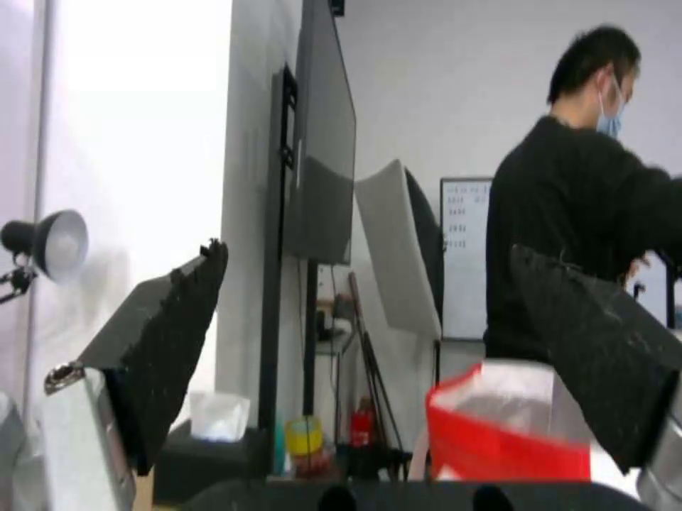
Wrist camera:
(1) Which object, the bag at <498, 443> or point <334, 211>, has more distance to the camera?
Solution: point <334, 211>
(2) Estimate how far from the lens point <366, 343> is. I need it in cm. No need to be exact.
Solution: about 277 cm
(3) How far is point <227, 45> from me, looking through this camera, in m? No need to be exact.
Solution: about 0.87 m
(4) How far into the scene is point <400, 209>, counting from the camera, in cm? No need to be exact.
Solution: about 171 cm
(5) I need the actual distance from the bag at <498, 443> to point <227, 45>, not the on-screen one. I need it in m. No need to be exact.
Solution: about 0.90 m
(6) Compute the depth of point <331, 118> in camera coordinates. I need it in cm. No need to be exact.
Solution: about 104 cm
